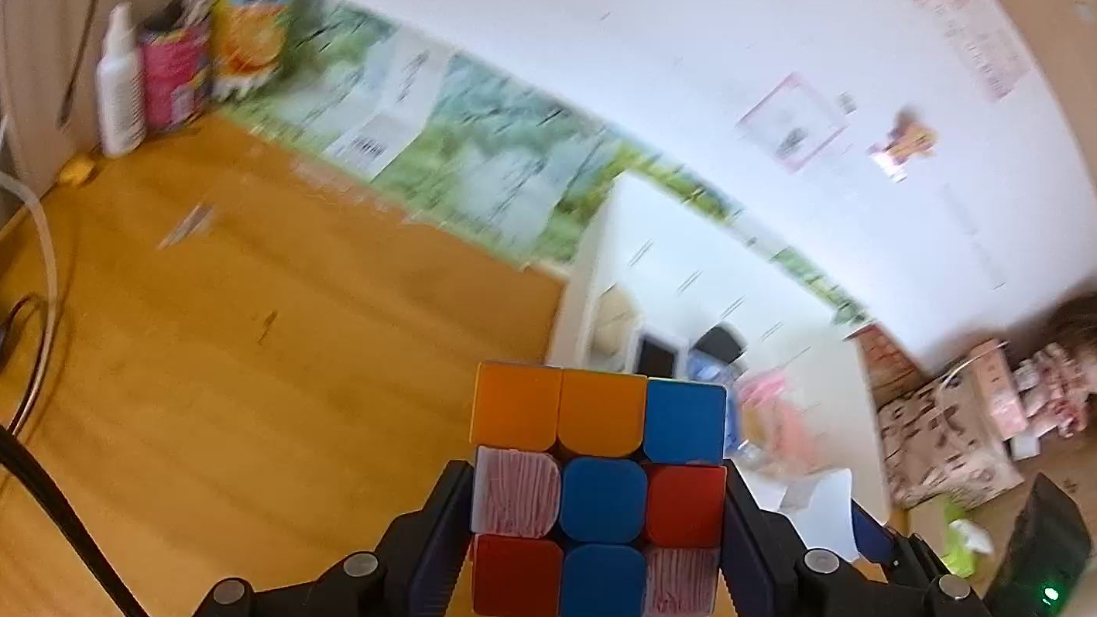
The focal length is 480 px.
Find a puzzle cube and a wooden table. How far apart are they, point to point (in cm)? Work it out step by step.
Puzzle cube: pixel (598, 489), depth: about 9.2 cm
Wooden table: pixel (222, 372), depth: about 22.3 cm
Gap across the image: about 22.0 cm
Depth gap = 22.3 - 9.2 = 13.1 cm
Straight-line distance = sqrt(gap across the image^2 + depth gap^2) = sqrt(22.0^2 + 13.1^2) = 25.6 cm
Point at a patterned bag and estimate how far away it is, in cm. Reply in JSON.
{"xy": [950, 441], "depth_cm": 44.8}
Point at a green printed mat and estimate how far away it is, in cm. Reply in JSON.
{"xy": [470, 156], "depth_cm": 42.4}
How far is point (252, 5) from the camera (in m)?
0.239
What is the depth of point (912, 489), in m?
0.487
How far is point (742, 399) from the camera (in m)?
0.404
